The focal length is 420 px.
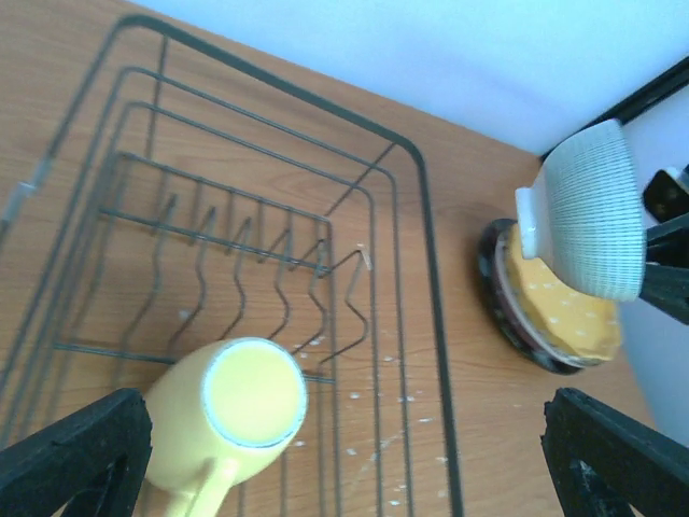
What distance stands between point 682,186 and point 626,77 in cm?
46.5

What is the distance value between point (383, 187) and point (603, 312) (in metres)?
0.338

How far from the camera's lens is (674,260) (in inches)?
12.02

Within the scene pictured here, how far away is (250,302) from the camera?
36.2cm

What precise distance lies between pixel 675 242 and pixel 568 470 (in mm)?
300

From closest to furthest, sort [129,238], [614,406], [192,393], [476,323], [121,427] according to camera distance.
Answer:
[121,427], [192,393], [129,238], [476,323], [614,406]

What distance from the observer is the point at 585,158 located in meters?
0.226

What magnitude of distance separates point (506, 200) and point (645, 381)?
1.209 feet

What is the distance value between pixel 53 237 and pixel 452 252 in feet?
1.405

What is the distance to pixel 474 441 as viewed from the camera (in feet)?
1.403

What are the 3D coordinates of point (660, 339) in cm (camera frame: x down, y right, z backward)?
(12.7, 50.9, -66.3)

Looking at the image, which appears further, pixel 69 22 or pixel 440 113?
pixel 440 113

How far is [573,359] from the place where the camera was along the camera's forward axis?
484mm

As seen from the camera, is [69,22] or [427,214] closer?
[427,214]

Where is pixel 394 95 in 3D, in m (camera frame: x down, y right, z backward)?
(-0.246, 0.080, -0.628)

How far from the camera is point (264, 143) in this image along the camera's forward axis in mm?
450

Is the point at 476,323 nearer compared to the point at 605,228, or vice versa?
the point at 605,228

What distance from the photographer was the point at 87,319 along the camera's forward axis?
29.0 cm

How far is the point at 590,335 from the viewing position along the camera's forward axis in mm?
524

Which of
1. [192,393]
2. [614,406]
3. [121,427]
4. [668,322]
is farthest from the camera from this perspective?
[668,322]

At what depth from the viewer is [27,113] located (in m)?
0.328

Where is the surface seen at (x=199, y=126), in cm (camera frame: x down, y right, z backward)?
(-10.9, -11.6, -34.5)

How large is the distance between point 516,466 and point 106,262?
442 mm
